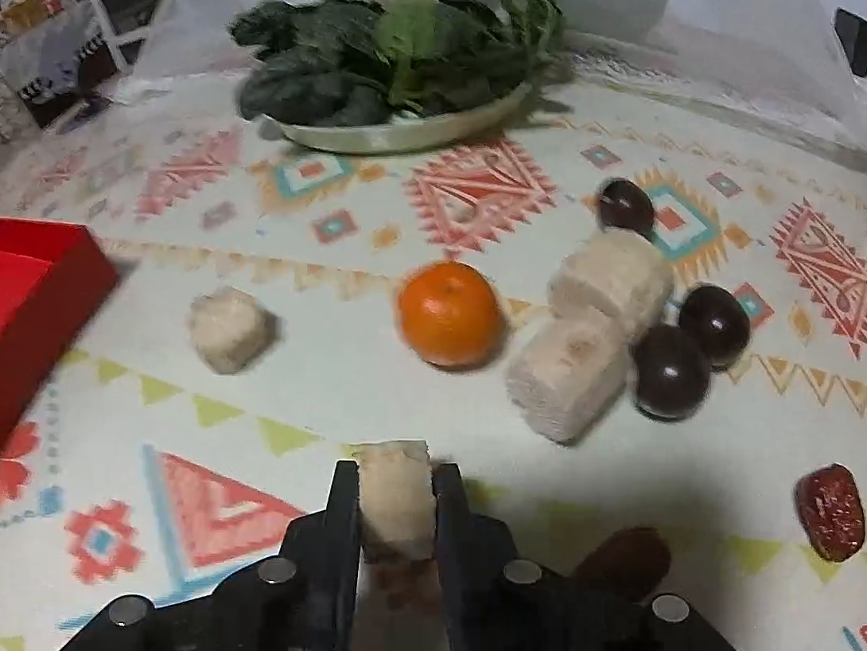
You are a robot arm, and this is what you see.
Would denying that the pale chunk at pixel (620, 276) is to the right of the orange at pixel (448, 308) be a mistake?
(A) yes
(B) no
(A) yes
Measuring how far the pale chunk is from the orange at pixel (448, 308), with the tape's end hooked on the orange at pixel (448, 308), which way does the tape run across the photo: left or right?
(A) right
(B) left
(A) right
